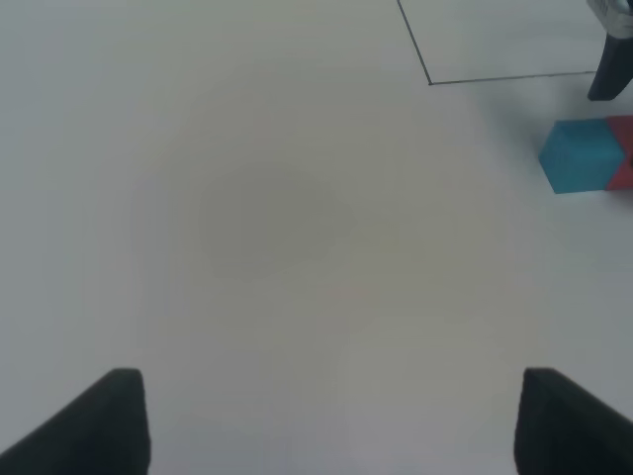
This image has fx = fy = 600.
**Question:** Which side of the fingers is the cyan cube at (583, 154) on, and how far over?
A: right 19 centimeters
B: left 19 centimeters
**Answer:** A

**Question:** How far ahead of the fingertips is the cyan cube at (583, 154), measured along the gripper's pointing direction?
A: 67 centimeters
B: 32 centimeters
**Answer:** B

